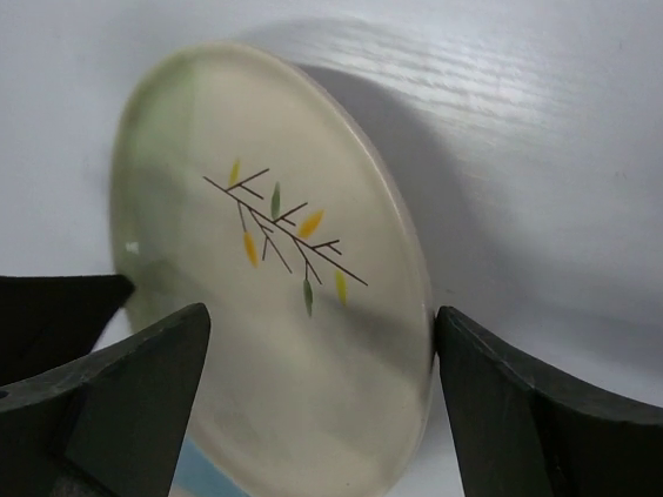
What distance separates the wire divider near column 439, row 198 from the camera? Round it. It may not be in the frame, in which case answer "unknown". unknown
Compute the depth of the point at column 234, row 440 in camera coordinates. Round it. 9 inches
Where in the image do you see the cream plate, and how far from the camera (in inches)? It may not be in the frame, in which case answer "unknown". column 245, row 331, 9 inches
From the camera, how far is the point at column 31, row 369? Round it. 8 inches
